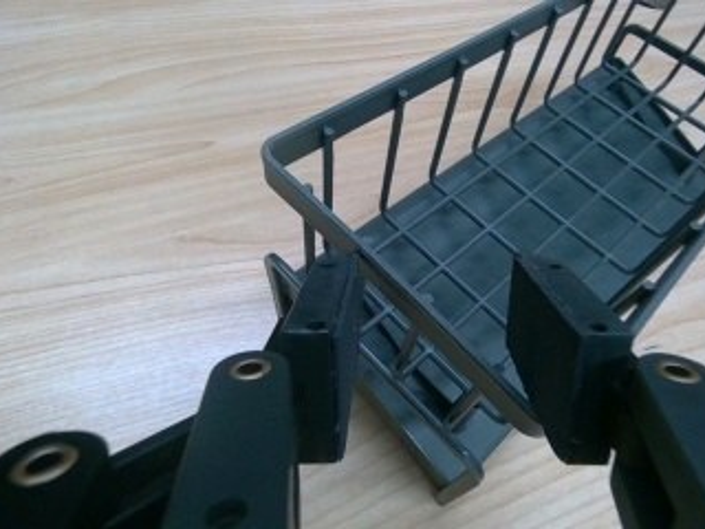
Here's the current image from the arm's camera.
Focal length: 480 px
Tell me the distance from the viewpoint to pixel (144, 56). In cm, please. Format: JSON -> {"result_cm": 29.1}
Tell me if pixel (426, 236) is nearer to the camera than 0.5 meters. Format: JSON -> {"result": true}
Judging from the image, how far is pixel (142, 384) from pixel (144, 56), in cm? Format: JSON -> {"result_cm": 20.2}
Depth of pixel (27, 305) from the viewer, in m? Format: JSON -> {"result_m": 0.202}
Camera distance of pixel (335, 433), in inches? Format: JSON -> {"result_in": 3.1}
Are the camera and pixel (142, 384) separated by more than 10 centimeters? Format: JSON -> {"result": true}
